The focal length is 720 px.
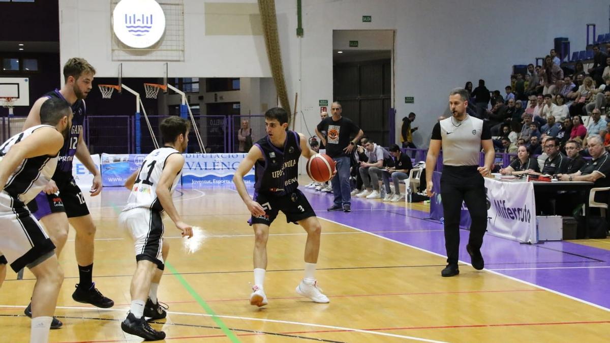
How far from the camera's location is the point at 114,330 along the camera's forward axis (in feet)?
16.8

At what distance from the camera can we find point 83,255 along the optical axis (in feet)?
18.9

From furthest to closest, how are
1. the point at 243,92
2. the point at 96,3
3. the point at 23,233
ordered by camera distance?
the point at 243,92, the point at 96,3, the point at 23,233

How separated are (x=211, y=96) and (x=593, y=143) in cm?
2395

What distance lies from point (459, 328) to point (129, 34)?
21298 mm

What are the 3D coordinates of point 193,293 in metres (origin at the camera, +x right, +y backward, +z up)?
(-1.00, -6.39, -1.09)

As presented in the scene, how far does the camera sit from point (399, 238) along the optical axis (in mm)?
9977

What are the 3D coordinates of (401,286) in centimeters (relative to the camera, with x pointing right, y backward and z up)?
(90, -668, -107)

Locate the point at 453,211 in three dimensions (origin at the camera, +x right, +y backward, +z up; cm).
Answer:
(151, -730, -40)

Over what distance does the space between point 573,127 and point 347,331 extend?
1378 cm

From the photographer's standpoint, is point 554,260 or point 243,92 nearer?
point 554,260

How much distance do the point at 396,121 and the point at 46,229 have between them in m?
21.8

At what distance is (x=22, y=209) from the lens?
4156mm

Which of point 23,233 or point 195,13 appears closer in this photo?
point 23,233

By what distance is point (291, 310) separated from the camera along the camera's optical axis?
571 centimetres

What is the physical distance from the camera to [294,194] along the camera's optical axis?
19.9ft

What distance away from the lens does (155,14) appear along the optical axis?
24.4m

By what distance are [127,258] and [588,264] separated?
5198mm

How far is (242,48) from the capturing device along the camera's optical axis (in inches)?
990

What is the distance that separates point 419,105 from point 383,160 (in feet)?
35.7

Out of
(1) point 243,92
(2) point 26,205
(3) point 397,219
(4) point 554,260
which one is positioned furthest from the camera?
(1) point 243,92

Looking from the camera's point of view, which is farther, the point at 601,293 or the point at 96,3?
the point at 96,3

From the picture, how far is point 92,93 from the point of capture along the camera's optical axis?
2958 cm
